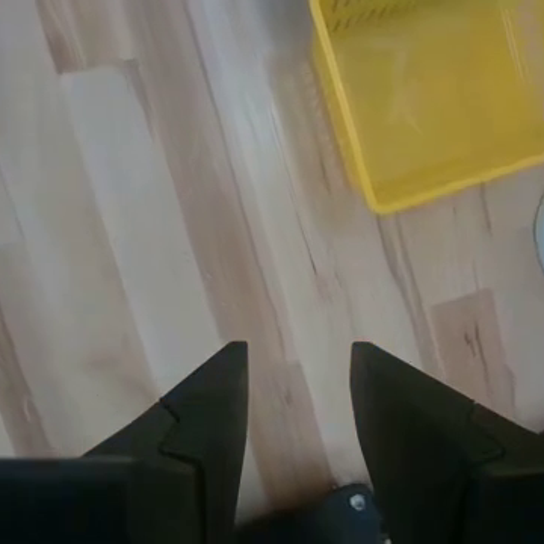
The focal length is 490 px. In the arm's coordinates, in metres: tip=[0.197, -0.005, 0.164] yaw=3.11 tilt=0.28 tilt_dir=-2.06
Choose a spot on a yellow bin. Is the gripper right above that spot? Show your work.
Yellow bin: pixel (479, 82)
Spot straight below the gripper: (233, 275)
Offset right in the picture ≈ 0.152 m
Offset up in the picture ≈ 0.119 m
Picture right, in the arm's axes = (cos(yaw), sin(yaw)) = (cos(3.11), sin(3.11)) = (-1.000, 0.032)
Picture up, in the arm's axes = (-sin(yaw), cos(yaw)) = (-0.032, -1.000)
Move = offset right × picture right + offset up × picture up = 0.152 × (-1.000, 0.032) + 0.119 × (-0.032, -1.000) = (-0.156, -0.114) m
Goal = tip + move = (0.197, -0.005) + (-0.156, -0.114) = (0.041, -0.119) m
Distance to move = √((-0.156)² + (-0.114)²) = 0.193 m
Lined up (within 0.02 m)? 0.193 ≥ 0.02, so no
